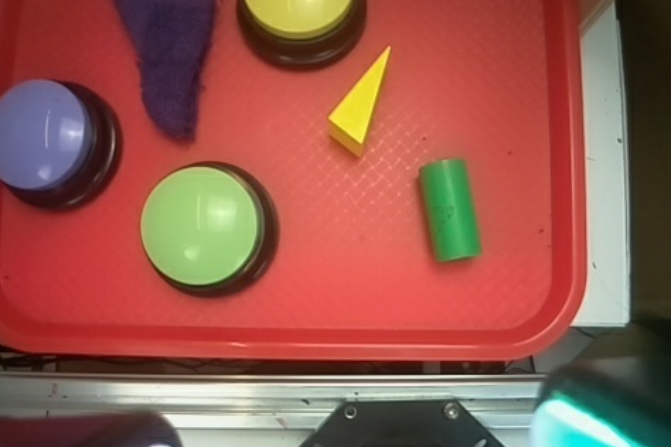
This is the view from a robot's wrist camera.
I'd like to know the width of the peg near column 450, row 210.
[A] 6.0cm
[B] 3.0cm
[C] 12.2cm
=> [B]
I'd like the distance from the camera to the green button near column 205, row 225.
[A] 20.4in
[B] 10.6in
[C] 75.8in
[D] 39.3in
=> [B]
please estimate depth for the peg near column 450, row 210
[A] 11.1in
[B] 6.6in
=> [A]
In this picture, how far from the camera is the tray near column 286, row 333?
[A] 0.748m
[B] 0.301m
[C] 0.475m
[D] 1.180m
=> [B]
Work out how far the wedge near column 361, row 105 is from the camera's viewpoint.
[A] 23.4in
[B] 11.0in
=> [B]
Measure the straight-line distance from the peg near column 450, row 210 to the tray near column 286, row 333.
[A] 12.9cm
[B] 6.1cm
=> [A]
